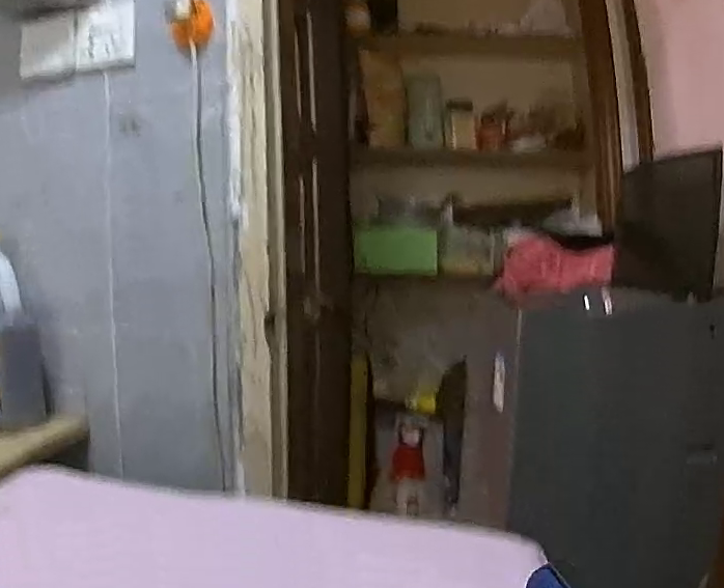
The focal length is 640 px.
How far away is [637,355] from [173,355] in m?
0.779

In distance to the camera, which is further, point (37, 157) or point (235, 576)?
point (37, 157)

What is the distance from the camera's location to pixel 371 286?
2004mm

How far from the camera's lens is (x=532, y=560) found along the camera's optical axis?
0.424 meters

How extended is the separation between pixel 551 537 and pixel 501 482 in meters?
0.142

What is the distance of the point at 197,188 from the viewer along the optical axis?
0.739 m

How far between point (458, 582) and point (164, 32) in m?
0.690

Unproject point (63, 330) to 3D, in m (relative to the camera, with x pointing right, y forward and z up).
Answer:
(-0.384, 0.762, -0.041)

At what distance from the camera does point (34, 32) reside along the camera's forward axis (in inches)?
28.76

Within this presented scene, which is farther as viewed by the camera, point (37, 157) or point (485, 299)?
point (485, 299)

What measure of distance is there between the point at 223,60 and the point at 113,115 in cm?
15.4

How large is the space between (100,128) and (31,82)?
13.4cm

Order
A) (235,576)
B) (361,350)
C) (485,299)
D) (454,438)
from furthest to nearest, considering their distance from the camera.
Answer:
1. (361,350)
2. (454,438)
3. (485,299)
4. (235,576)

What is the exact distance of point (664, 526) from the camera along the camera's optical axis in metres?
1.066

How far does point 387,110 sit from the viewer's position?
199.4 centimetres

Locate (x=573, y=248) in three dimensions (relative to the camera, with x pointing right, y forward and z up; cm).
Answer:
(60.9, 176.7, 14.1)

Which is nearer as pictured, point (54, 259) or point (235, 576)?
point (235, 576)

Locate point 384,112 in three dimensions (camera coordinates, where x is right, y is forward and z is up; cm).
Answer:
(8.4, 199.4, 58.1)

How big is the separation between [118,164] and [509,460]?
801 mm

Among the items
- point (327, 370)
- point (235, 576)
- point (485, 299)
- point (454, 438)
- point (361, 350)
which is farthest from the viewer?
point (361, 350)

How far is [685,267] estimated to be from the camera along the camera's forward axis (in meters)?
1.158

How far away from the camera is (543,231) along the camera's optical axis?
1863 mm

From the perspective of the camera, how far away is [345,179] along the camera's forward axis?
5.618 ft
